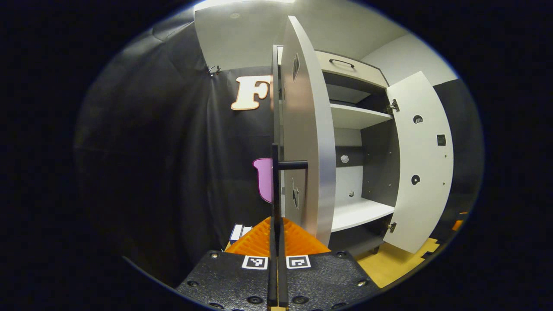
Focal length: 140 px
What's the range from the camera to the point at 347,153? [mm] The camera is 593 millimeters from the point at 347,153.
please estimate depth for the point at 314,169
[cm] It's roughly 14.1 centimeters from the lens.
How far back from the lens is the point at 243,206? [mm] Maybe 684 millimeters.
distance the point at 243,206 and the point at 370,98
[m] ~0.864 meters
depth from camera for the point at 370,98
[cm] About 44.6 centimeters.
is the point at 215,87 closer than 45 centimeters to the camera No.
